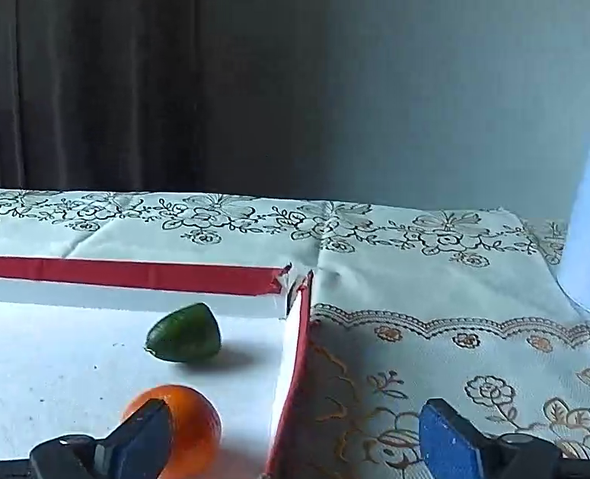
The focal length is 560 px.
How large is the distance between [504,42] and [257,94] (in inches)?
21.50

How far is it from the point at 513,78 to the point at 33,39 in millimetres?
846

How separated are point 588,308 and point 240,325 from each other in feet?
0.880

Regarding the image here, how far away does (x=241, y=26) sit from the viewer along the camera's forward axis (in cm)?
120.5

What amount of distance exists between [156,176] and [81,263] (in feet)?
3.184

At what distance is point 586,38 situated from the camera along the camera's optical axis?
838 mm

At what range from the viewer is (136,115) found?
1.203 metres

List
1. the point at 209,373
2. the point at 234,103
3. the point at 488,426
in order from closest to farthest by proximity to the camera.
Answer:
the point at 488,426 → the point at 209,373 → the point at 234,103

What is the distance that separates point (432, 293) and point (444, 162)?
2.232ft

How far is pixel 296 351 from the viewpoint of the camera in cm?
28.3

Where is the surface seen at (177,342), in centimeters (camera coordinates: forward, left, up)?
(30.2, 6.4, -5.6)

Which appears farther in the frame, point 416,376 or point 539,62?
point 539,62

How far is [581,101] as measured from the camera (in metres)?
0.870

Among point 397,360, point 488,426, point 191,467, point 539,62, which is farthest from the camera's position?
point 539,62

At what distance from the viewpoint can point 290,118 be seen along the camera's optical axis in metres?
1.204

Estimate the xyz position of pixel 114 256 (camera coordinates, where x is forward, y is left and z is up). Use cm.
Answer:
(45.6, 14.9, -1.3)

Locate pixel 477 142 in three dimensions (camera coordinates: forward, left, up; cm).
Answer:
(100.1, -33.4, 18.1)

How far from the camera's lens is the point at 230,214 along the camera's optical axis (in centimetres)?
56.5

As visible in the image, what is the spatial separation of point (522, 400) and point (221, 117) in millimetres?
1105

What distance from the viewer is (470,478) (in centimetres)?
10.1

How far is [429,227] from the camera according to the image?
560mm

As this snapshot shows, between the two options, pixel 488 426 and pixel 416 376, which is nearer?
pixel 488 426

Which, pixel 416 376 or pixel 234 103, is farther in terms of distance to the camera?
pixel 234 103
